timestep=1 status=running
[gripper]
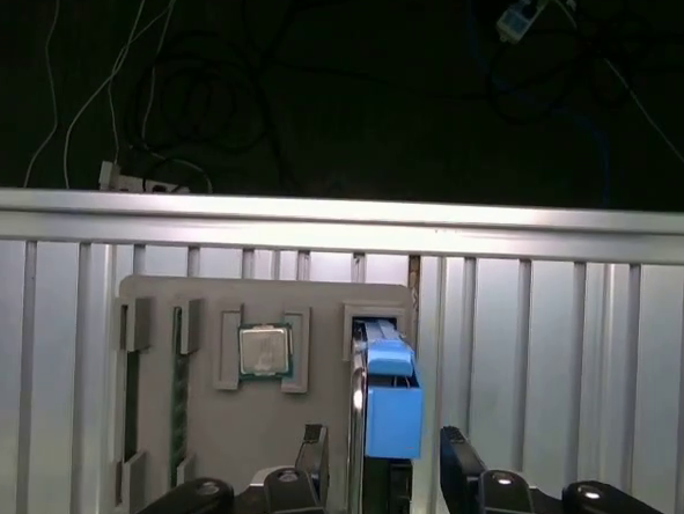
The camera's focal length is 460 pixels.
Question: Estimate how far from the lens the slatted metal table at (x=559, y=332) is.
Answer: ~32.6 centimetres

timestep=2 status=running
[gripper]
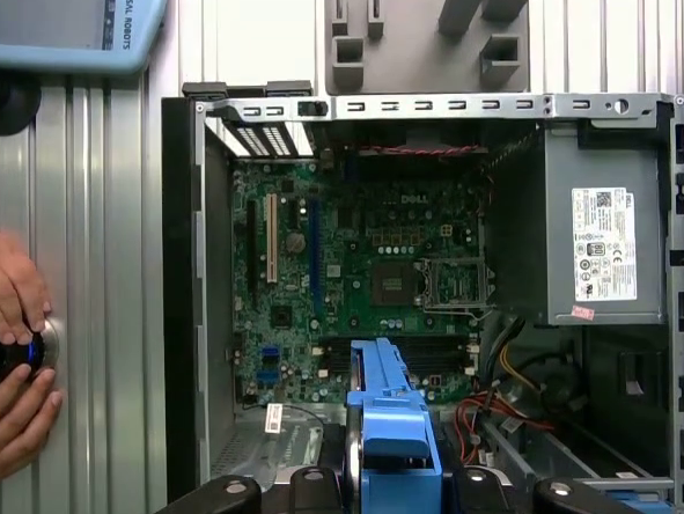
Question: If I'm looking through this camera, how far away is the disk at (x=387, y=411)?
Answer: ~13.1 centimetres

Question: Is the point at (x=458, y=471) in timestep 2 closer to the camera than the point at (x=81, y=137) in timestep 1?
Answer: yes

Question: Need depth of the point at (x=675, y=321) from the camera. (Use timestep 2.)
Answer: ~29.6 centimetres

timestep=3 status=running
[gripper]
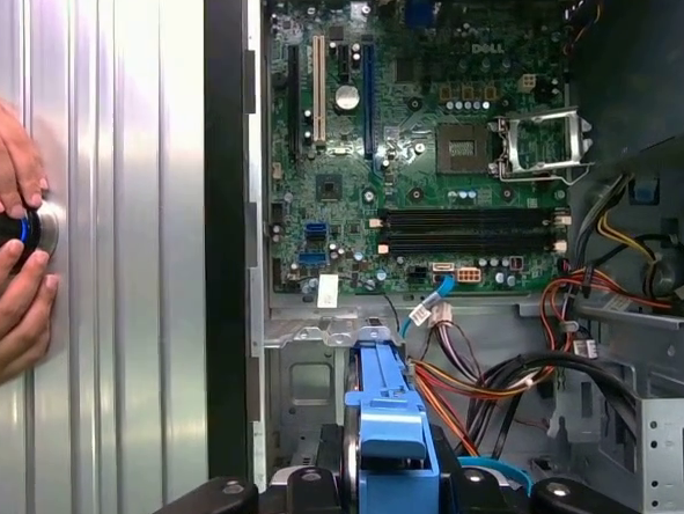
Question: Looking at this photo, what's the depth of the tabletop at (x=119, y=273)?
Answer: ~40.1 centimetres

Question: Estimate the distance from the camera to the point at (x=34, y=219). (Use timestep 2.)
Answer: ~48.4 centimetres

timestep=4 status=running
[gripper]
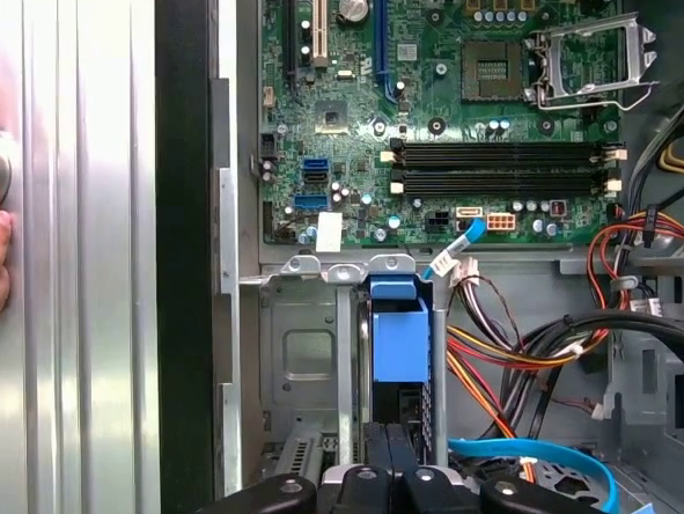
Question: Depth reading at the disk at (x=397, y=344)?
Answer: ~17.3 centimetres

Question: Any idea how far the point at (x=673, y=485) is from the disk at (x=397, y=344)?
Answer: ~22.0 centimetres

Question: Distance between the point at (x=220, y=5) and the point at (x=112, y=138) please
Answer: ~21.6 centimetres

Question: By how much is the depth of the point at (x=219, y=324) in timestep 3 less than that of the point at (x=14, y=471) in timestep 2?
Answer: 24.4 centimetres

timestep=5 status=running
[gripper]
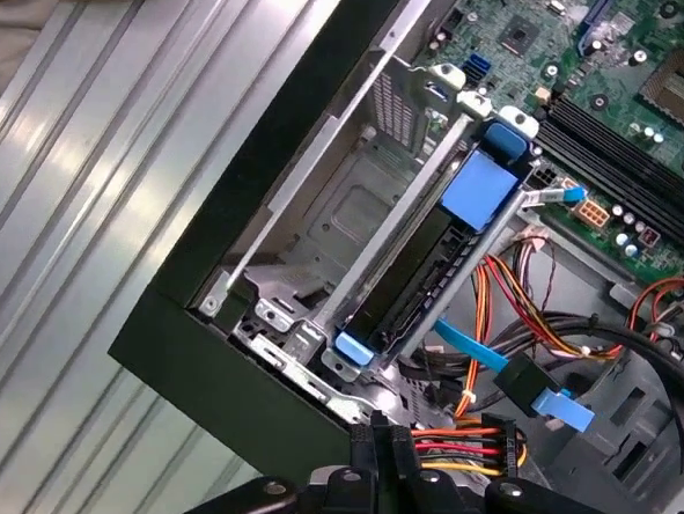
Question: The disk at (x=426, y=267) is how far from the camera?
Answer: ~19.4 centimetres

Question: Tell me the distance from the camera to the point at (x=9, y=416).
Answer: ~39.3 centimetres

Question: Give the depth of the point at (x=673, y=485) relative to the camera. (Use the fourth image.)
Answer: ~26.0 centimetres

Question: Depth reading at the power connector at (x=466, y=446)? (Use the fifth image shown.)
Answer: ~16.5 centimetres

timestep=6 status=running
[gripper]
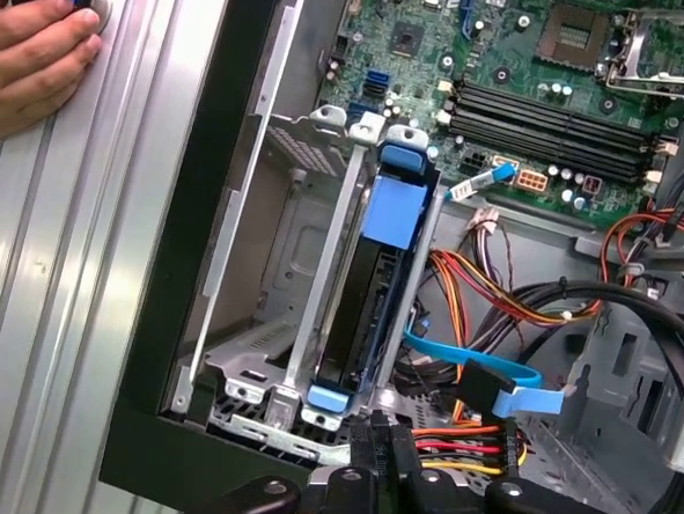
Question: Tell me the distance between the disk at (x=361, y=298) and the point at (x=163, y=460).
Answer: ~10.6 centimetres

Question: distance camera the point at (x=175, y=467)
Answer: ~18.6 centimetres

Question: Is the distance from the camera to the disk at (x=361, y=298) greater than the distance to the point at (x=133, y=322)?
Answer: no

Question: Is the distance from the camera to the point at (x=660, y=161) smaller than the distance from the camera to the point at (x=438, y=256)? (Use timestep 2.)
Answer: yes

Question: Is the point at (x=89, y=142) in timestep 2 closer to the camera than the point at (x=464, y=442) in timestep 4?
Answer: no

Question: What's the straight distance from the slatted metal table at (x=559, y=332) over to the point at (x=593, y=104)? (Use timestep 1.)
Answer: ~106.9 centimetres

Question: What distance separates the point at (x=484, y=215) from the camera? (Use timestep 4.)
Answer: ~31.0 centimetres

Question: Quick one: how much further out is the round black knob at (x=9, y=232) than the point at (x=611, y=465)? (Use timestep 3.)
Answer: ~5.5 centimetres

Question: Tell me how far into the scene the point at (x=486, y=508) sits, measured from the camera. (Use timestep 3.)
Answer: ~9.2 centimetres

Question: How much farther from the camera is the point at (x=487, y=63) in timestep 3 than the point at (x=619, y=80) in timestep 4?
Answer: 6.8 centimetres

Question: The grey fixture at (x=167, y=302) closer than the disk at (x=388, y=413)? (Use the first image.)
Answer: no

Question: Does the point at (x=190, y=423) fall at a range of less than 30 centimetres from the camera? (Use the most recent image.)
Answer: yes

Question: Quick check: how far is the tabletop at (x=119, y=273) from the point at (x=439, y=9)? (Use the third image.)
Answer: ~34.7 centimetres

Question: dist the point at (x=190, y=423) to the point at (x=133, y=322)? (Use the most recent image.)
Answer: ~21.8 centimetres

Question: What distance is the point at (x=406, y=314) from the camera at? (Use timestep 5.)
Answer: ~19.5 centimetres

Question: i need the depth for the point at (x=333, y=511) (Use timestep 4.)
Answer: ~9.3 centimetres

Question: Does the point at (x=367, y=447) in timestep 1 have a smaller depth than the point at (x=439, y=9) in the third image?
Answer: yes

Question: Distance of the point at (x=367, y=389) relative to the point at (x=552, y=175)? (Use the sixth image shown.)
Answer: ~20.6 centimetres

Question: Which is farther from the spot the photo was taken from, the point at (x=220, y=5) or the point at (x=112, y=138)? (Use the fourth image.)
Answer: the point at (x=112, y=138)

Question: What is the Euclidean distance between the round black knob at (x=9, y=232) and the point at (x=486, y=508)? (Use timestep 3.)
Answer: ~40.7 centimetres

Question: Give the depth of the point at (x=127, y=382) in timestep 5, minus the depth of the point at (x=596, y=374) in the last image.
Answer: 10.4 centimetres

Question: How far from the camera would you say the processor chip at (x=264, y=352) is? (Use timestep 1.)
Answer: ~31.0 centimetres

